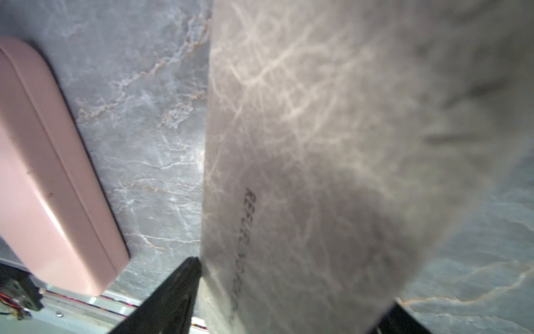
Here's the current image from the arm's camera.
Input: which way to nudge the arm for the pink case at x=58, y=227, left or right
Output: Left
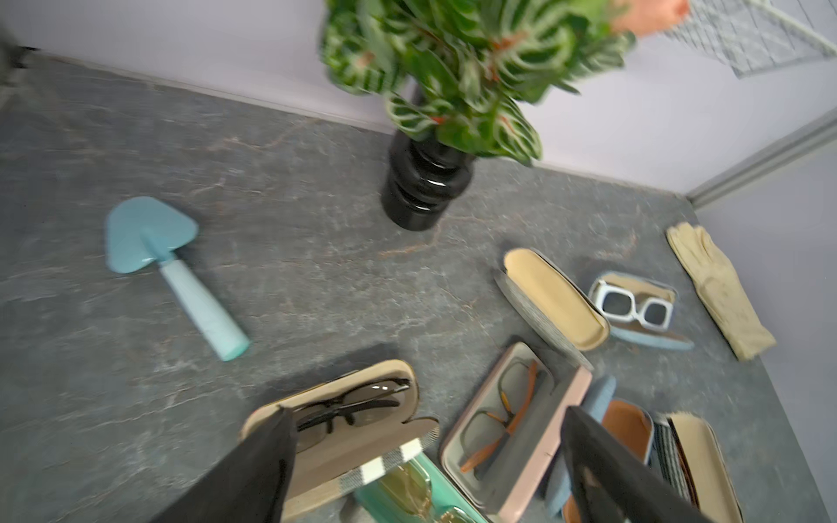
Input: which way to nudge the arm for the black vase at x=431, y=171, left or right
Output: Right
